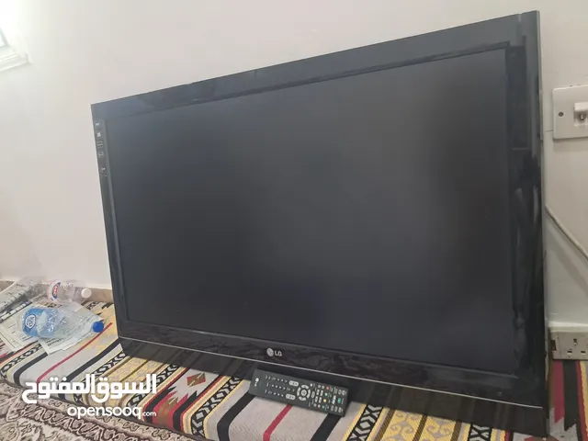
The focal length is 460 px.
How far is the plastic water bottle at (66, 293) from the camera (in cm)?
159.2
